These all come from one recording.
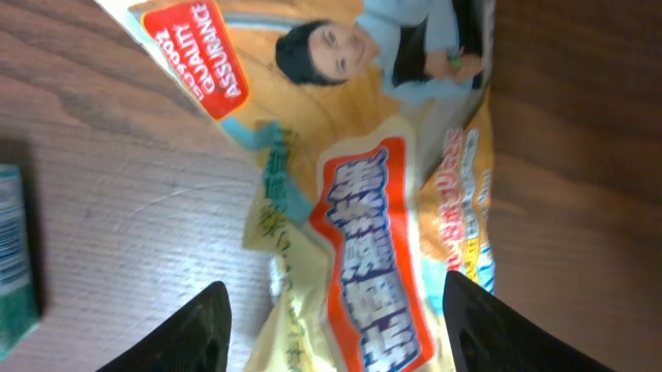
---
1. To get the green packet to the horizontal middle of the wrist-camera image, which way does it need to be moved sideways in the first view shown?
right
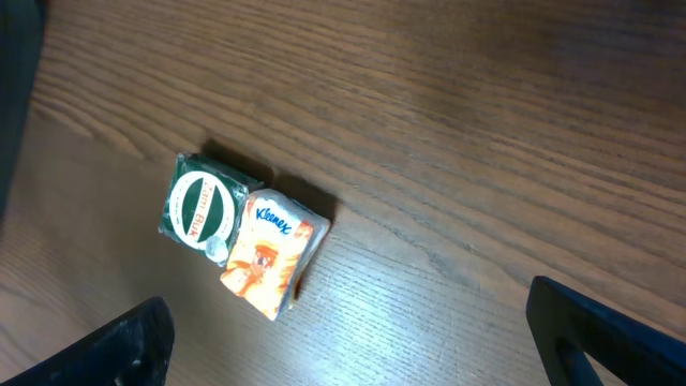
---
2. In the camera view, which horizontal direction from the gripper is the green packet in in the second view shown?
left
